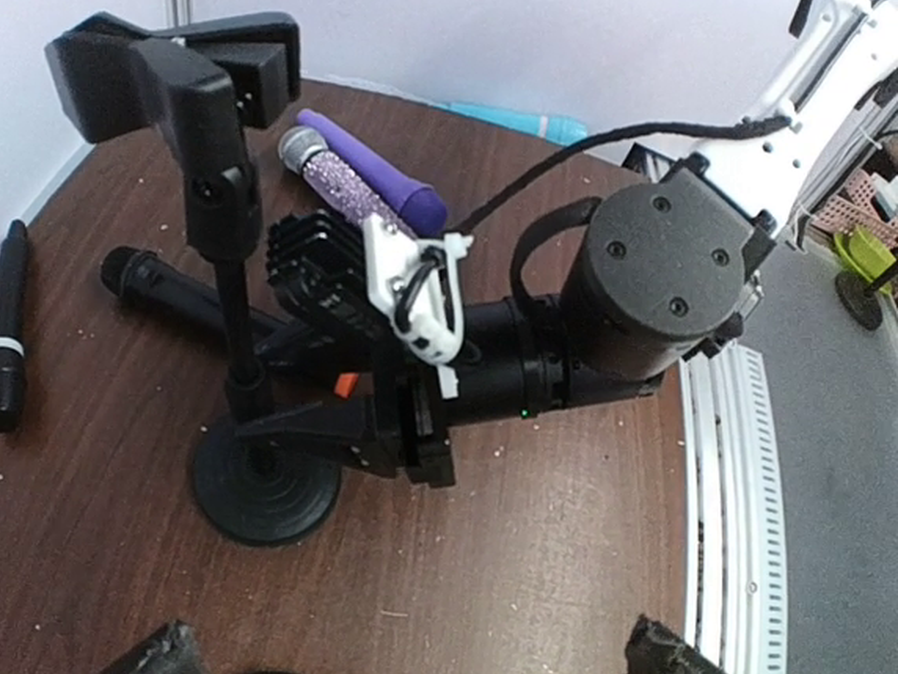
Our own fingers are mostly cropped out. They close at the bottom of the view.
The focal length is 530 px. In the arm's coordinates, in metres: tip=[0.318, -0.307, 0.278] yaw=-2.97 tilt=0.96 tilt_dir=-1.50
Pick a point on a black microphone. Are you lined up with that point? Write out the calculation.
Black microphone: pixel (3, 360)
Spot straight below the gripper: (358, 664)
Error right in the picture ~ -0.298 m
Error up in the picture ~ 0.182 m
Picture right, in the arm's axes = (cos(yaw), sin(yaw)) = (cos(-2.97), sin(-2.97)) = (-0.985, -0.171)
Picture up, in the arm's axes = (-sin(yaw), cos(yaw)) = (0.171, -0.985)
Move = error right * picture right + error up * picture up = -0.298 * (-0.985, -0.171) + 0.182 * (0.171, -0.985) = (0.325, -0.128) m
Goal = tip + move = (0.318, -0.307) + (0.325, -0.128) = (0.643, -0.435) m
Distance to move = sqrt(0.325**2 + (-0.128)**2) = 0.349 m
Lined up (within 0.02 m)? 0.349 >= 0.02, so no
